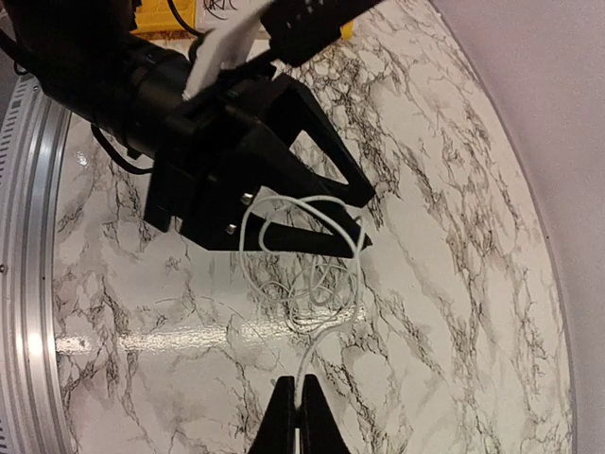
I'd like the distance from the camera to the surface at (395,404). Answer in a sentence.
In this image, the depth of the surface at (395,404) is roughly 31.4 centimeters.
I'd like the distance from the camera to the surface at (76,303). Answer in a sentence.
In this image, the depth of the surface at (76,303) is roughly 28.7 centimeters.
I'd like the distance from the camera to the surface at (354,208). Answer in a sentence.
In this image, the depth of the surface at (354,208) is roughly 38.1 centimeters.
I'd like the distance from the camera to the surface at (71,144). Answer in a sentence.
In this image, the depth of the surface at (71,144) is roughly 34.2 centimeters.
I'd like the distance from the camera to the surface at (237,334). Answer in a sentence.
In this image, the depth of the surface at (237,334) is roughly 31.2 centimeters.
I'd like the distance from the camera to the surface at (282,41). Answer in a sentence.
In this image, the depth of the surface at (282,41) is roughly 11.0 centimeters.
